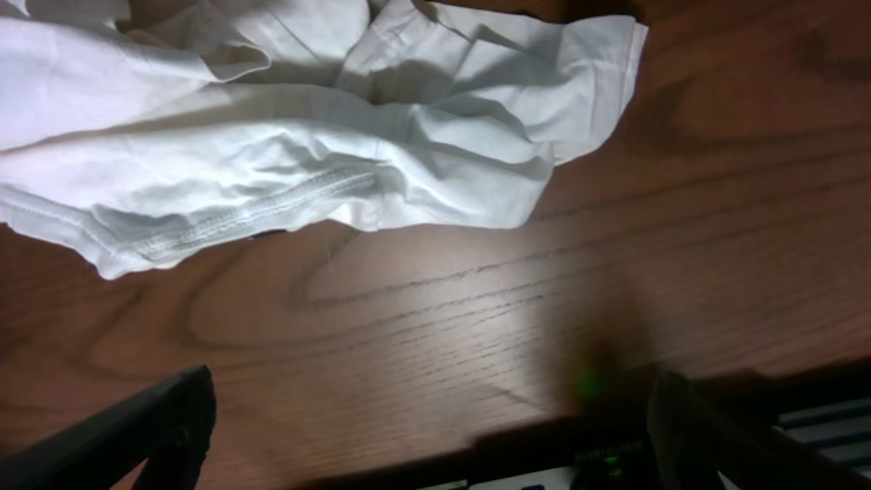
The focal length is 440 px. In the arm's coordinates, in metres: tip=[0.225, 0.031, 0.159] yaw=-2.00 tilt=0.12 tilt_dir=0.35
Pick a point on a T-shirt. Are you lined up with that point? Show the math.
T-shirt: at (300, 121)
Where the gripper would land: (455, 227)
Gap right in the picture ≈ -0.066 m
Gap up in the picture ≈ 0.051 m
Picture right, in the arm's axes = (cos(yaw), sin(yaw)) = (cos(-2.00), sin(-2.00)) = (-0.416, -0.909)
Picture up, in the arm's axes = (-sin(yaw), cos(yaw)) = (0.909, -0.416)
Move = gap right * picture right + gap up * picture up = -0.066 * (-0.416, -0.909) + 0.051 * (0.909, -0.416) = (0.074, 0.039) m
Target = tip + move = (0.225, 0.031) + (0.074, 0.039) = (0.299, 0.070) m
Length of the move = sqrt(0.074^2 + 0.039^2) = 0.084 m
Lined up (within 0.02 m)? 0.084 >= 0.02, so no
